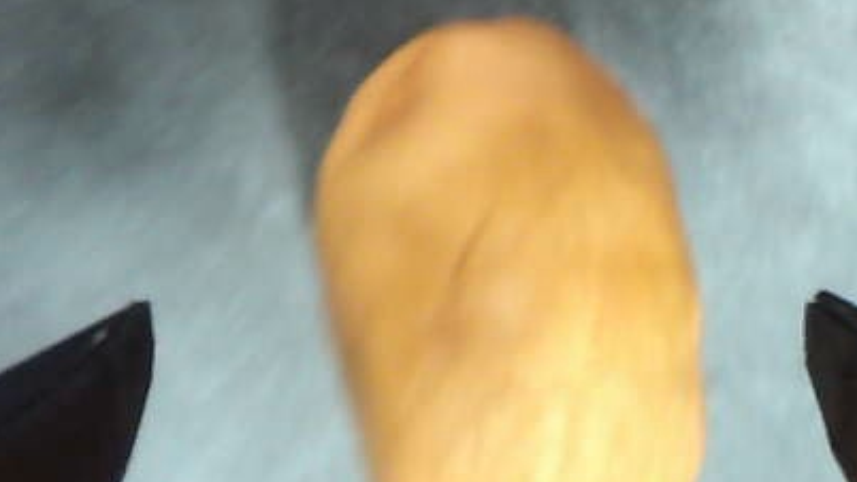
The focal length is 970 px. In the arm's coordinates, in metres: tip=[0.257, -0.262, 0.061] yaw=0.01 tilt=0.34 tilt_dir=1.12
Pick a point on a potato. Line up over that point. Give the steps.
Potato: pixel (510, 263)
Spot straight below the gripper: (482, 329)
Error right in the image ≈ 0.002 m
Error up in the image ≈ 0.011 m
Image right, in the arm's axes = (cos(yaw), sin(yaw)) = (cos(0.01), sin(0.01)) = (1.000, 0.010)
Image up, in the arm's axes = (-sin(yaw), cos(yaw)) = (-0.010, 1.000)
Move = error right × image right + error up × image up = 0.002 × (1.000, 0.010) + 0.011 × (-0.010, 1.000) = (0.002, 0.011) m
New position = tip + move = (0.257, -0.262) + (0.002, 0.011) = (0.259, -0.251) m
Distance to move = √(0.002² + 0.011²) = 0.011 m
Already lined up (within 0.02 m)? 0.011 < 0.02, so yes
